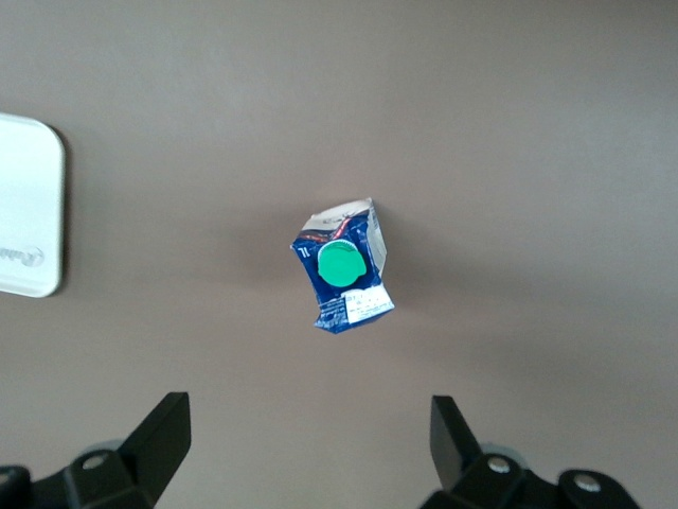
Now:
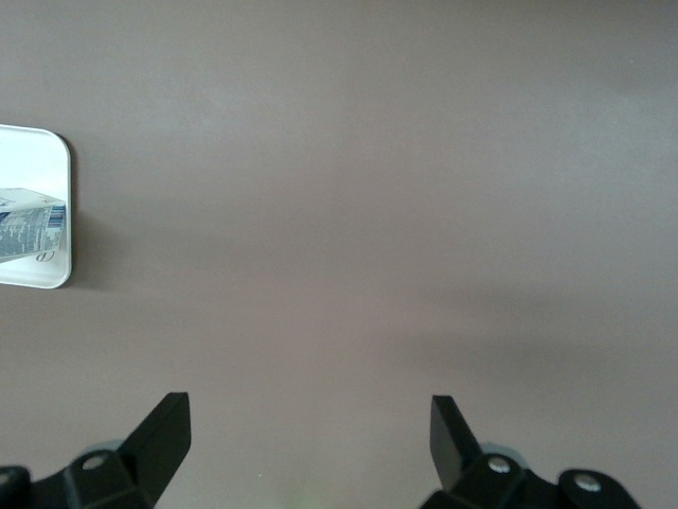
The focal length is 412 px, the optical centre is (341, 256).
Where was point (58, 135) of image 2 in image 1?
[52, 127]
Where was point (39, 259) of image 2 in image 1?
[28, 264]
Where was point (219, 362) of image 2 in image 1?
[219, 385]
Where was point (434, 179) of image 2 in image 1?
[474, 204]
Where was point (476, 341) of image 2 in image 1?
[504, 385]
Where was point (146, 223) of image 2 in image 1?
[146, 230]
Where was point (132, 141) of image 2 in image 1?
[134, 138]
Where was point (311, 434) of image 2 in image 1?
[314, 468]
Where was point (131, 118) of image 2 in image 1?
[134, 112]
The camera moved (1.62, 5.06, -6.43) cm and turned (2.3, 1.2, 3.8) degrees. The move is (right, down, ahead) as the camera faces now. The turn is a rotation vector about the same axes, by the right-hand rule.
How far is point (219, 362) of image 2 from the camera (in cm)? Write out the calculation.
Same point in image 1: (219, 385)
Lens distortion: small
Corrected for the turn = (219, 385) rotated by (-2.3, -1.2, -3.8) degrees = (217, 413)
Parallax in y = 413 - 362 = 51 px
Pixels from centre = 413 - 256 = 157 px
Depth = (focal length * move down - pixels from centre * move ahead) / parallax = (412 * 5.06 - 157 * (-6.43)) / 51 = (2084.72 - (-1009.51)) / 51 = 3094.23 / 51 = 60.7 cm
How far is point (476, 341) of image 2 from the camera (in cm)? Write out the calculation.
Same point in image 1: (504, 385)
Lens distortion: small
Corrected for the turn = (504, 385) rotated by (-2.3, -1.2, -3.8) degrees = (505, 391)
Parallax in y = 391 - 341 = 50 px
Pixels from centre = 391 - 256 = 135 px
Depth = (focal length * move down - pixels from centre * move ahead) / parallax = (412 * 5.06 - 135 * (-6.43)) / 50 = (2084.72 - (-868.05)) / 50 = 2952.77 / 50 = 59.1 cm
